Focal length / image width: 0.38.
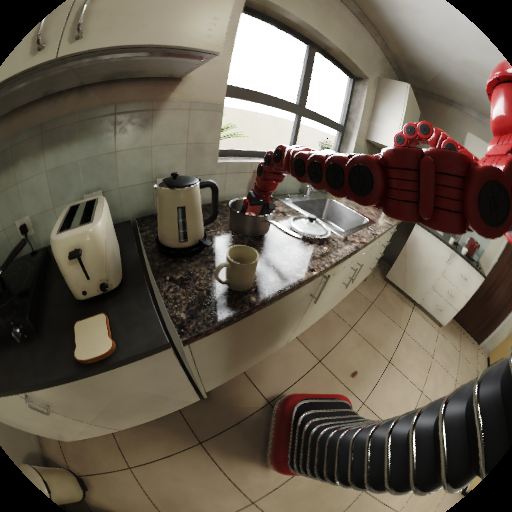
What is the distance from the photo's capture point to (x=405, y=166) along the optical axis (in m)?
0.165

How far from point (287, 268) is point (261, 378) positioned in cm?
91.6

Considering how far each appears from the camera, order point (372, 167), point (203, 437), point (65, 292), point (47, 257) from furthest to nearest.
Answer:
point (203, 437), point (47, 257), point (65, 292), point (372, 167)

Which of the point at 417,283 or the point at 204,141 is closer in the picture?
the point at 204,141

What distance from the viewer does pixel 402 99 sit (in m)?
0.935

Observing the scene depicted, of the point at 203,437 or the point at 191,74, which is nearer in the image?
the point at 191,74

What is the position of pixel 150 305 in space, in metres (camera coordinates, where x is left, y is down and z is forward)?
(0.255, 0.120, 0.405)

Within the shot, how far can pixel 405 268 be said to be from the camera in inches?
71.67

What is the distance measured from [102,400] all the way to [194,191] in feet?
2.351

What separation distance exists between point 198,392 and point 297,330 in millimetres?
743

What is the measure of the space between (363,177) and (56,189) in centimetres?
92.8

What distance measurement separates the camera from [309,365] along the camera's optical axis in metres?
1.199

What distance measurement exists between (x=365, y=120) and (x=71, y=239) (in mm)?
2100

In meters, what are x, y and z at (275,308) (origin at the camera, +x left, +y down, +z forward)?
(-0.069, 0.185, 0.657)

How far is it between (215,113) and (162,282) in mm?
708

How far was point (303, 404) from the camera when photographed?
0.749 meters

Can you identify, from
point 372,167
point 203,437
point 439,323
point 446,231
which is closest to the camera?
point 446,231

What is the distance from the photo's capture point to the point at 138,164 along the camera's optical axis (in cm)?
59.6

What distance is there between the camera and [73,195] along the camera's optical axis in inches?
18.58

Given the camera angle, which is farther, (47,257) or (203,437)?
(203,437)

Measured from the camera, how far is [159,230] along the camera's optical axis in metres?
0.534

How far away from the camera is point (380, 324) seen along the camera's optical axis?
1.554 m

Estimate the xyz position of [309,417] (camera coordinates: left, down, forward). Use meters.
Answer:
(-0.244, 0.737, 0.634)
